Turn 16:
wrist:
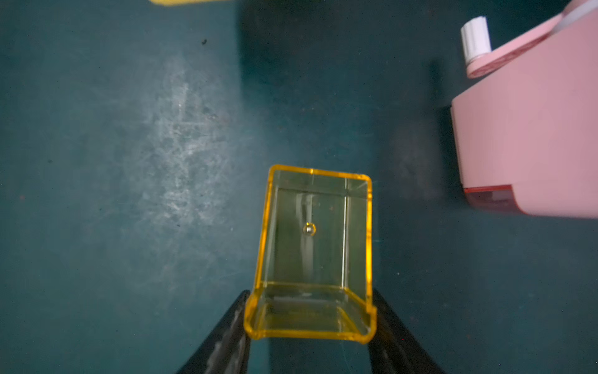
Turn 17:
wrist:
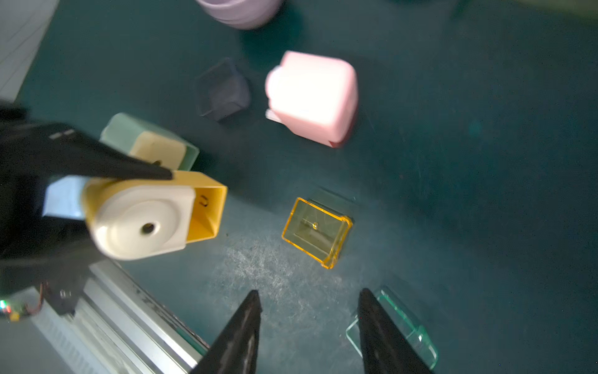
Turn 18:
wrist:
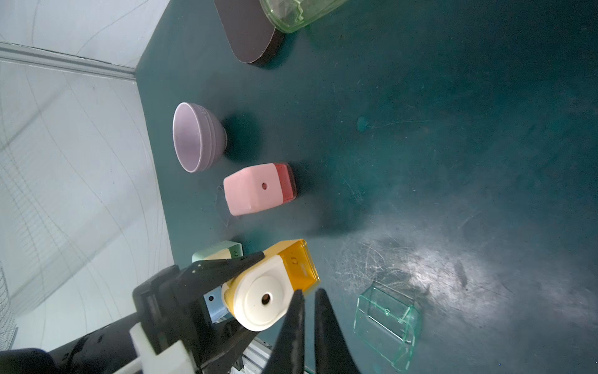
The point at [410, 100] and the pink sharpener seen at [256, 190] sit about 19 cm from each other.
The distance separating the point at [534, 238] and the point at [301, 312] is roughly 19 cm.
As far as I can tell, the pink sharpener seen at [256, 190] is 25 cm from the camera.
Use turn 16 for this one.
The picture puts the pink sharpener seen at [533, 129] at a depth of 9 cm.
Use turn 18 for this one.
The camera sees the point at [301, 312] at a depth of 9 cm.
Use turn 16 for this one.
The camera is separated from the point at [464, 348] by 12 cm.
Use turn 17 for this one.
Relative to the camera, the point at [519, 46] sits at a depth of 21 cm.
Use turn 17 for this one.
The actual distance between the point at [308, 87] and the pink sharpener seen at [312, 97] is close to 1 cm.
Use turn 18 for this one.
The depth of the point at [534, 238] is 16 cm.
